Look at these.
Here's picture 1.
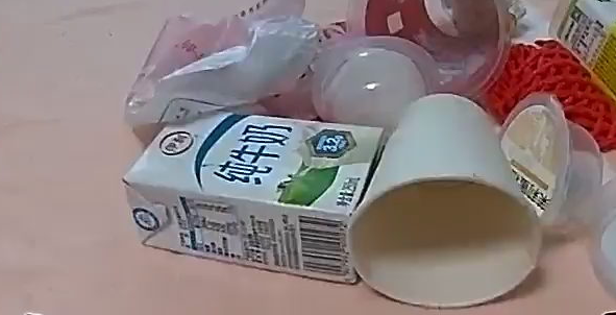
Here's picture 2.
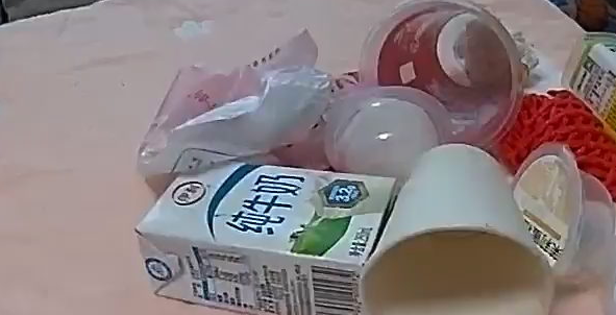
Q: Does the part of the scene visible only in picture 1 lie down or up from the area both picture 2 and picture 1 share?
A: down
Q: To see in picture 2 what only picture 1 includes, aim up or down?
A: down
